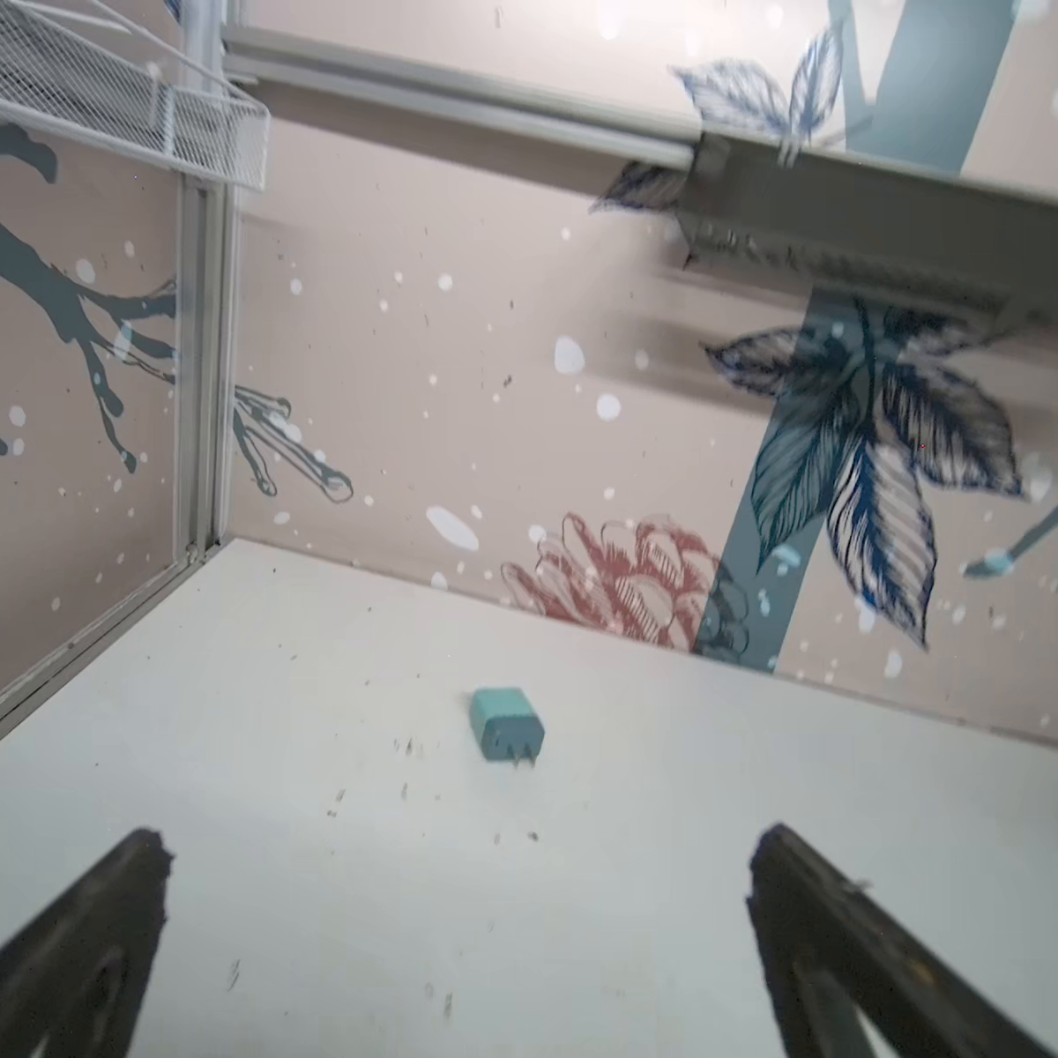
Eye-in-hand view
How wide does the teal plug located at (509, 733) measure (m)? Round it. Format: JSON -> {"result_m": 0.05}
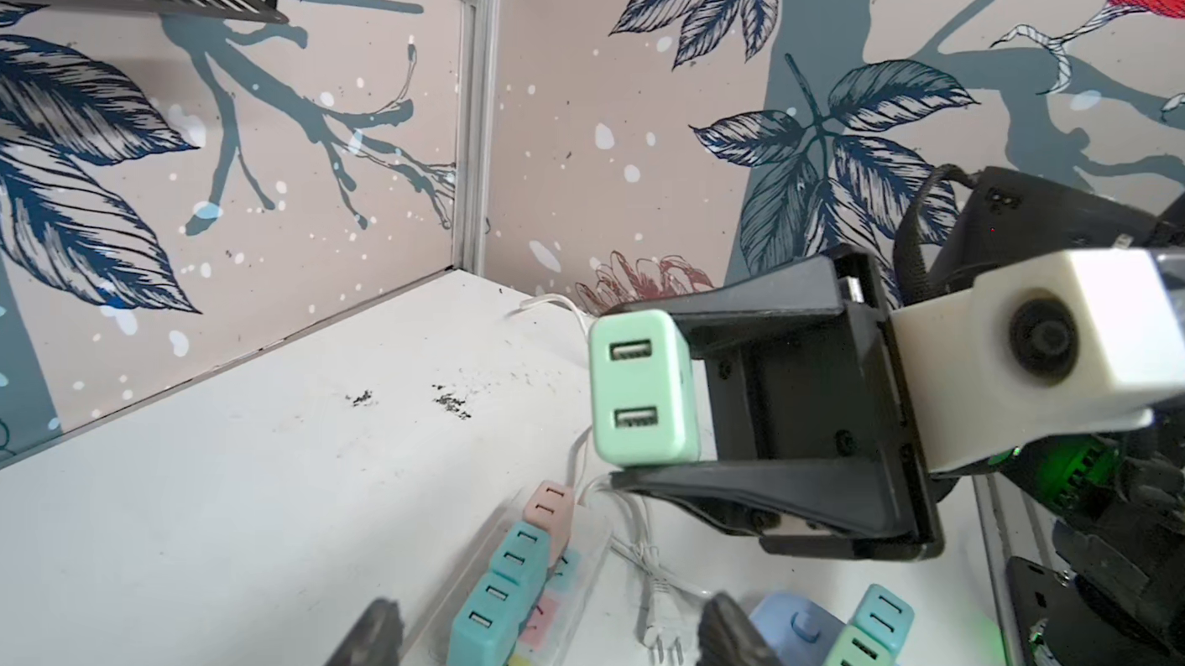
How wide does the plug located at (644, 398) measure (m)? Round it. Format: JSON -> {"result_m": 0.03}
